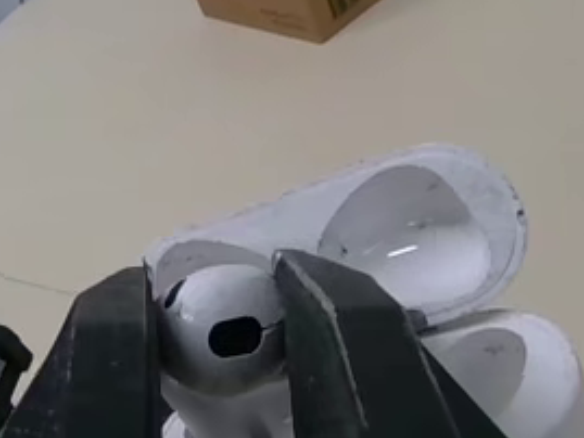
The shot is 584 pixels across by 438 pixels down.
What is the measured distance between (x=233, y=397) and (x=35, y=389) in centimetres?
2.9

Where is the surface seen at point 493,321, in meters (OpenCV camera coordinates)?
(0.023, 0.012, 0.102)

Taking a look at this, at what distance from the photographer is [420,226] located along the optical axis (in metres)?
0.111

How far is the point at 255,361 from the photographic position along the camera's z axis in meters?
0.093

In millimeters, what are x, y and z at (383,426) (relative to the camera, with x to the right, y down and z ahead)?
(7, 16, 69)

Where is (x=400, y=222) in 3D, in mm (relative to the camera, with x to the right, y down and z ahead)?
(14, 0, 112)

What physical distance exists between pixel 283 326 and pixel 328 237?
0.021 meters

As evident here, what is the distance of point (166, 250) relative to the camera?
0.102 metres

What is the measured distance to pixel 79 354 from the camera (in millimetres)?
75

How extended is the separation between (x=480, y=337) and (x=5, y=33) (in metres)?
0.753

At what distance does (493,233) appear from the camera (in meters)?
0.106

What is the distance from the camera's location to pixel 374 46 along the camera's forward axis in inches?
21.44

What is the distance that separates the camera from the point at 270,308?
9.4 centimetres

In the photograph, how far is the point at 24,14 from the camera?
0.783 m

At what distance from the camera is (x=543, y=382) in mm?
98

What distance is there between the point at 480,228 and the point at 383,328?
0.032 m
